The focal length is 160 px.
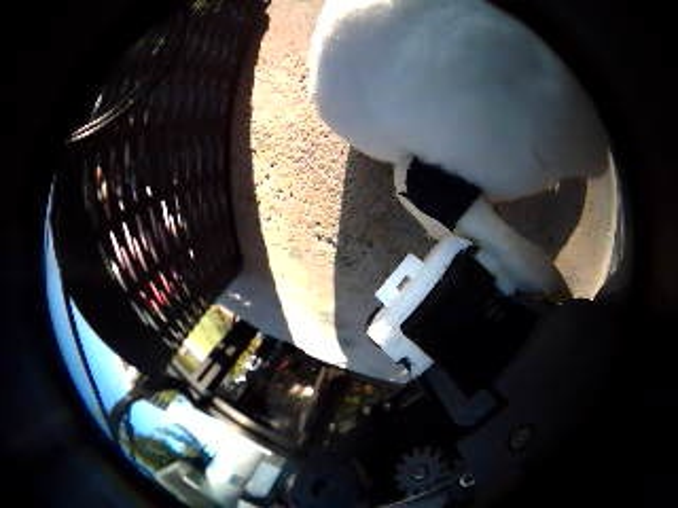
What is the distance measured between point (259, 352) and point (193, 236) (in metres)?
0.56

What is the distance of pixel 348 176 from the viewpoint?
0.09 m

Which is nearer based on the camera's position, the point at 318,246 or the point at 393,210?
the point at 393,210

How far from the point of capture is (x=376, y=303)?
0.423 feet

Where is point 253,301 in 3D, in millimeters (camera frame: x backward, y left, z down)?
(-197, 114, 70)

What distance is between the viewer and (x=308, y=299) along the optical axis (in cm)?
15.3

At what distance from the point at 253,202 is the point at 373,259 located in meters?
0.10

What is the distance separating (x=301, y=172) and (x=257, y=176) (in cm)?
3.7

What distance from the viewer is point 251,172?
0.10 metres

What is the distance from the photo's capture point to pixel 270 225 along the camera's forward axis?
12.0 cm

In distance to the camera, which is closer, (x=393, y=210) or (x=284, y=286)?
(x=393, y=210)

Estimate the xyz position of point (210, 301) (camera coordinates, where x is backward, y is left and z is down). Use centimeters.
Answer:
(-11.8, 11.5, 4.7)

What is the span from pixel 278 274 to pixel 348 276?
2.71 inches

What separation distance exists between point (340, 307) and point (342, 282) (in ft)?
0.11

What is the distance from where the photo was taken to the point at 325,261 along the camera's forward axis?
12.2 centimetres

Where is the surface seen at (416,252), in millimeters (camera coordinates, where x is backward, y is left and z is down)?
(-97, -51, 2)

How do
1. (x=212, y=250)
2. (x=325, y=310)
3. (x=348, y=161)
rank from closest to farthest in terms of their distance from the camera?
(x=348, y=161), (x=212, y=250), (x=325, y=310)

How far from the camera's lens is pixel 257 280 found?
165 mm

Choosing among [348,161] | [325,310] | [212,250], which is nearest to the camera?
[348,161]

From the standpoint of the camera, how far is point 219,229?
0.372 feet

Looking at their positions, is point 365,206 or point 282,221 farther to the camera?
point 282,221

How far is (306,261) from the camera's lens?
128 mm

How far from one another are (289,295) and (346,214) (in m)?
0.11
